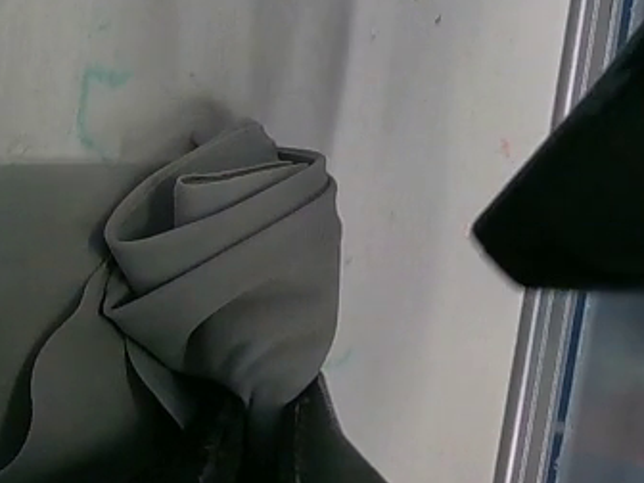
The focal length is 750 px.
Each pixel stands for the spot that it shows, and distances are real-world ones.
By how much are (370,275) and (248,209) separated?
3.08 inches

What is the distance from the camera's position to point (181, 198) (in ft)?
0.387

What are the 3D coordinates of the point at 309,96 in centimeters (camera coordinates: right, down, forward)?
(-0.3, -3.1, 16.1)

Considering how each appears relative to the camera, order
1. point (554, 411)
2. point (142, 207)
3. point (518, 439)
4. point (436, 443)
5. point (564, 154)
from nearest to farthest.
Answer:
point (564, 154) → point (142, 207) → point (436, 443) → point (518, 439) → point (554, 411)

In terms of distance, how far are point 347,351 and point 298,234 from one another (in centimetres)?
6.9

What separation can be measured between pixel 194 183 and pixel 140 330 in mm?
25

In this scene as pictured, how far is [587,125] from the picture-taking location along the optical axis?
98 millimetres

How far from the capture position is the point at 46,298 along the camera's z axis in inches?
4.36

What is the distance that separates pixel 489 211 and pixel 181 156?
55 millimetres

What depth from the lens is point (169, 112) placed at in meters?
0.128

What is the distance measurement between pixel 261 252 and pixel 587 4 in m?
0.249

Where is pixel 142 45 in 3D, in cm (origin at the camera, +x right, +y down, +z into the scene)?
(-2.9, -3.2, 12.1)

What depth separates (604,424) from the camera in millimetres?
453

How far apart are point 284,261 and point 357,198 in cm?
6.0

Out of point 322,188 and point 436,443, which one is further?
point 436,443

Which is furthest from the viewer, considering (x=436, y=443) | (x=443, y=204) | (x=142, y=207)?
(x=436, y=443)

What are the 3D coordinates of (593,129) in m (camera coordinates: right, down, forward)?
(0.035, -0.015, 0.098)

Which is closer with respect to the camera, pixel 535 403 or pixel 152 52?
pixel 152 52

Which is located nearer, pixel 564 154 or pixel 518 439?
pixel 564 154

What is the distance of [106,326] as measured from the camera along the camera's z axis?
0.119m

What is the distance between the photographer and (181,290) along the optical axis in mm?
119

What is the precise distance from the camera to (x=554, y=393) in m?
0.352

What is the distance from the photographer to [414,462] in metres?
0.238
